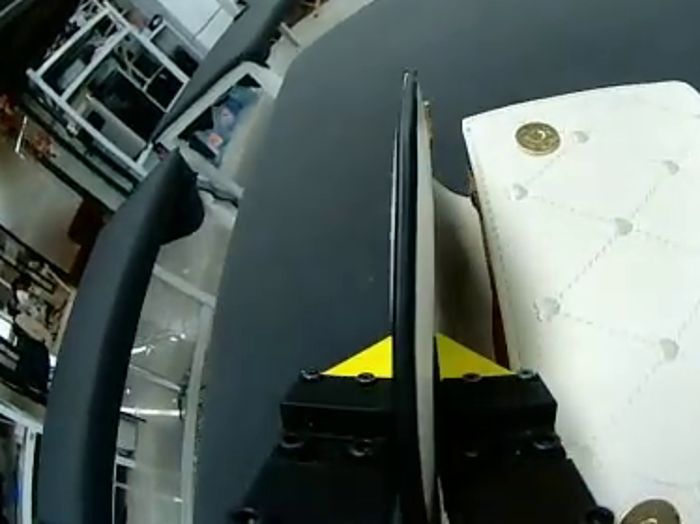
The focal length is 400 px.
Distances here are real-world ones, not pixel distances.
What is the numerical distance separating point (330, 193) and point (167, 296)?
8.147 ft

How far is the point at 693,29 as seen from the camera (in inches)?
6.92

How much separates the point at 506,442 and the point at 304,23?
5.15 meters

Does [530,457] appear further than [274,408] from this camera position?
No

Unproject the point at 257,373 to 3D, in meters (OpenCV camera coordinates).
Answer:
(-0.083, 0.099, 0.336)

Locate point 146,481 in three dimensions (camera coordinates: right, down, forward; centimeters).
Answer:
(-123.3, 132.3, 184.8)

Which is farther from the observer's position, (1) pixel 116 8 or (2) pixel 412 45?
(1) pixel 116 8

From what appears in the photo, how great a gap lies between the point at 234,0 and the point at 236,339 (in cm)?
561.1

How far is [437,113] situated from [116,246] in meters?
1.02

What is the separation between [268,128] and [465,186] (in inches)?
16.56

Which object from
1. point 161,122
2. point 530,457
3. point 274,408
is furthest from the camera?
point 161,122

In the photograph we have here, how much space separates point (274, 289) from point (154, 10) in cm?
510.1

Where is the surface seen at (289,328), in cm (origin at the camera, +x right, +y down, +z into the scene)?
(-5.2, 5.7, 33.2)

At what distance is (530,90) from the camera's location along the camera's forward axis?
10.55 inches

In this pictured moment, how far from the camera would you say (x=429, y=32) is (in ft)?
1.37

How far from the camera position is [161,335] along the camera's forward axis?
231.8 centimetres

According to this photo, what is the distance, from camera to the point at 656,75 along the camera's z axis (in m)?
0.19

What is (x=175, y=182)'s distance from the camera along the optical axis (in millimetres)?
1025

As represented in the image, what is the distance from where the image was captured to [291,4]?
5.031 ft

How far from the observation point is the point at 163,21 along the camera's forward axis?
148.10 inches

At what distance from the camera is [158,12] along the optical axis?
12.299 ft

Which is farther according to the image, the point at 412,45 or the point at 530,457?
the point at 412,45

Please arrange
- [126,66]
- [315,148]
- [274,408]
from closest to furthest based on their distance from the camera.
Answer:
[274,408]
[315,148]
[126,66]
